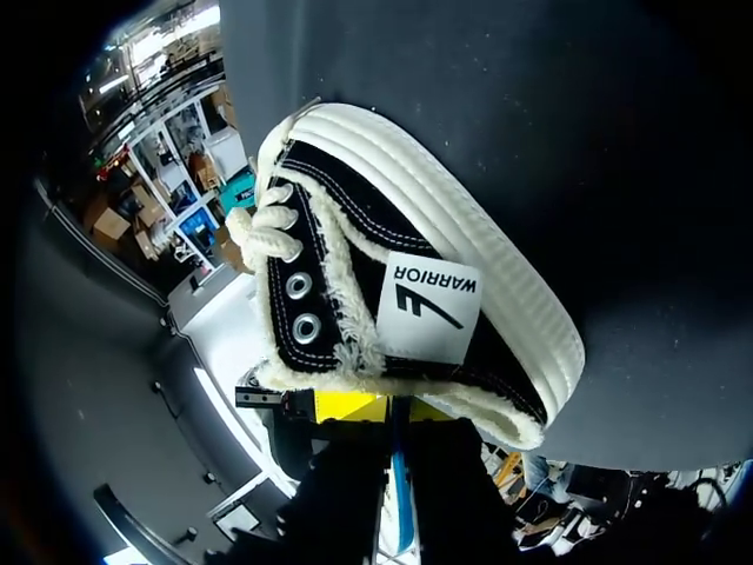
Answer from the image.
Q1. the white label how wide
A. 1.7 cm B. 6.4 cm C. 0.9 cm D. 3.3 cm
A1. D

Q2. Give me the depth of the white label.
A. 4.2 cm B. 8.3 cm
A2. B

